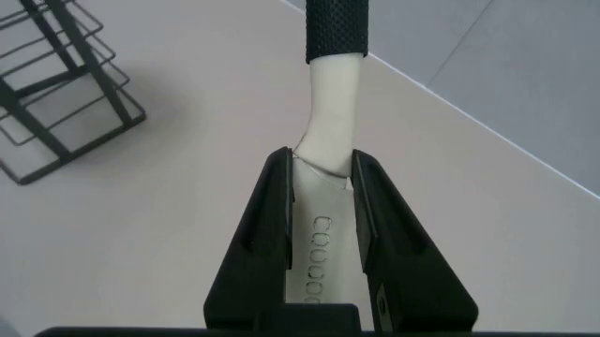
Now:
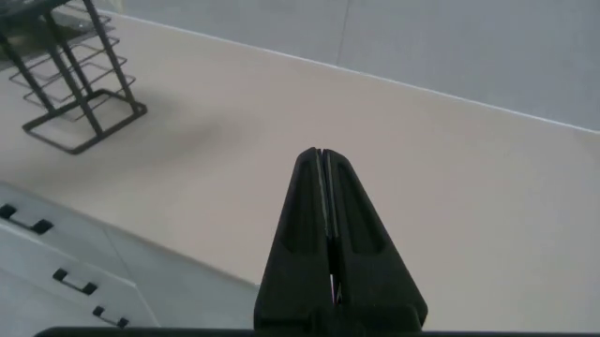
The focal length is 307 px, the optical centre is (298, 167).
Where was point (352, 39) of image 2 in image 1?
[449, 93]
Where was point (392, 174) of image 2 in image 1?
out of view
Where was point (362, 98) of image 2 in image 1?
[439, 199]
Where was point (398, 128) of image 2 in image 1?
[479, 275]
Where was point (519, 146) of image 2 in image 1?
out of view
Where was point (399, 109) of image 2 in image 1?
[486, 234]
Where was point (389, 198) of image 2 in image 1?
out of view
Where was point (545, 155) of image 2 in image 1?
out of view
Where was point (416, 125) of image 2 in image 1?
[505, 273]
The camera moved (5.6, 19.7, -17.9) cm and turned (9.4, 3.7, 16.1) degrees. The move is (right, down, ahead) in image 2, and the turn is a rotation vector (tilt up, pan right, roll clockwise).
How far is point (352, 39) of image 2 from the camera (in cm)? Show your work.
Same point in image 1: (449, 93)
Lens distortion: small
With the camera's turn undone = (449, 93) rotated by (-9.4, -3.7, -16.1) degrees = (403, 112)
Shift in y = 112 − 39 = 73 px
Pixels from centre = 112 − 167 = -55 px
Depth = (focal length × move down − pixels from centre × move ahead) / shift = (307 × 19.7 − (-55) × (-17.9)) / 73 = (6047.9 − 984.5) / 73 = 5063.4 / 73 = 69.4 cm
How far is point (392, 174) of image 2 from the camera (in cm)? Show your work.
Same point in image 1: out of view, so can't triangulate
Estimated depth ≈ 45.5 cm
